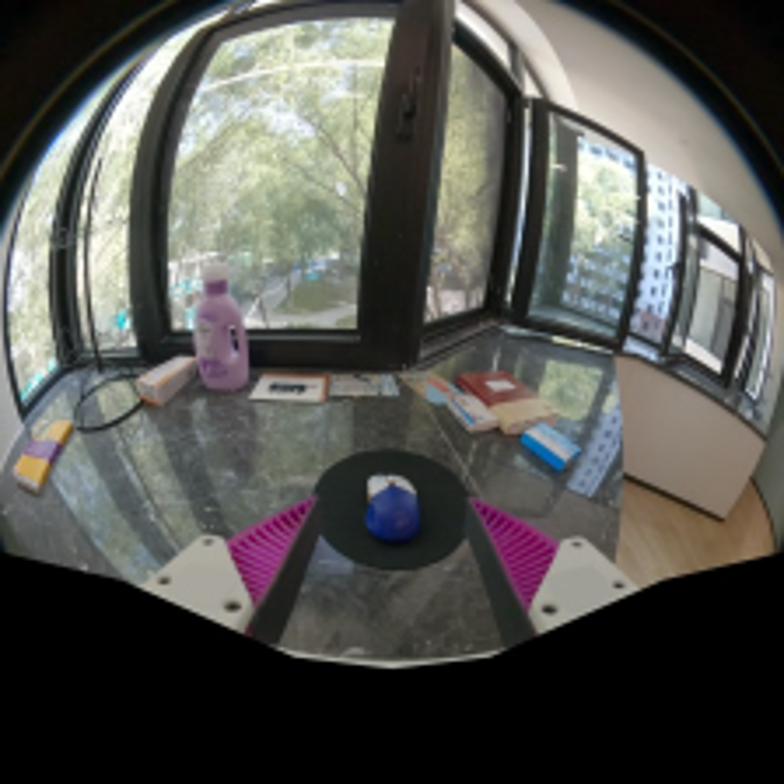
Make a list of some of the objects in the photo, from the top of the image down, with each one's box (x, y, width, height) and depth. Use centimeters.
purple detergent bottle: [192, 262, 56, 130], 55.3 cm
white and pink box: [136, 357, 60, 49], 55.1 cm
red booklet: [455, 371, 81, 35], 67.2 cm
white card: [248, 374, 78, 28], 63.5 cm
blue box: [522, 424, 59, 45], 50.7 cm
round black mouse pad: [315, 452, 154, 118], 41.4 cm
blue and white computer mouse: [364, 476, 56, 66], 33.9 cm

